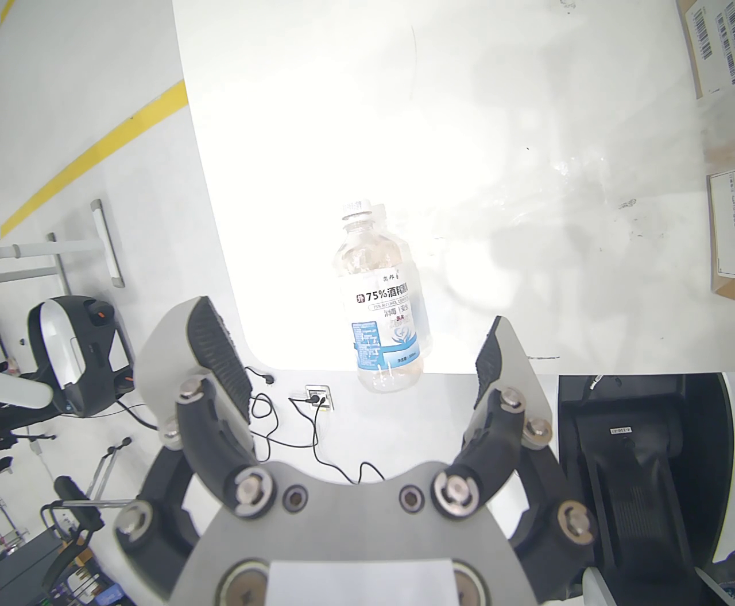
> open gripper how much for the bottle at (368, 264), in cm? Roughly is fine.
6
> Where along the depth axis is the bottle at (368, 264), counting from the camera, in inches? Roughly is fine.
10
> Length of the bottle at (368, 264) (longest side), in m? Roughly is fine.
0.18
